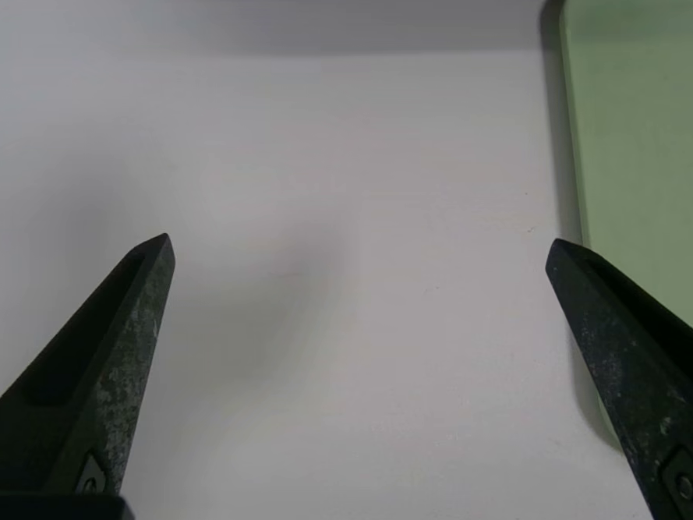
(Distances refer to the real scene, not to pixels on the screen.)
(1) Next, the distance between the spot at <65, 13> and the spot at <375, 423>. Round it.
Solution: 30 cm
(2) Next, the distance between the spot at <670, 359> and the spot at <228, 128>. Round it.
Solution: 25 cm
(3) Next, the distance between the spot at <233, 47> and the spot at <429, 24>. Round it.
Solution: 12 cm
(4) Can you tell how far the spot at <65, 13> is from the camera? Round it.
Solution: 30 cm
